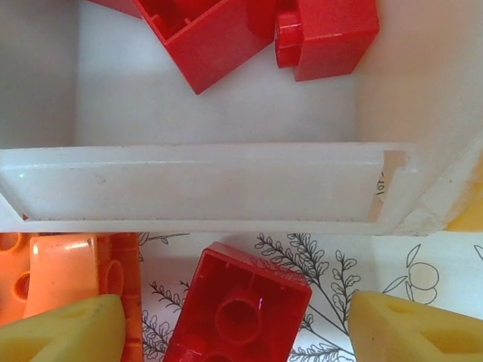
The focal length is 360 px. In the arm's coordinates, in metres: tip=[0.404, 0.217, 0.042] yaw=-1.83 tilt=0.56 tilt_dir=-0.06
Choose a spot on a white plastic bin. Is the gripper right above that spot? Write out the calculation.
White plastic bin: pixel (75, 129)
Going straight down, the gripper lands at: (238, 306)
Error right in the picture ≈ -0.060 m
Error up in the picture ≈ 0.057 m
Picture right, in the arm's axes = (cos(yaw), sin(yaw)) = (cos(-1.83), sin(-1.83)) = (-0.256, -0.967)
Picture up, in the arm's axes = (-sin(yaw), cos(yaw)) = (0.967, -0.256)
Move = error right * picture right + error up * picture up = -0.060 * (-0.256, -0.967) + 0.057 * (0.967, -0.256) = (0.070, 0.043) m
Goal = tip + move = (0.404, 0.217) + (0.070, 0.043) = (0.474, 0.260) m
Distance to move = sqrt(0.070^2 + 0.043^2) = 0.082 m
Lined up (within 0.02 m)? 0.082 >= 0.02, so no
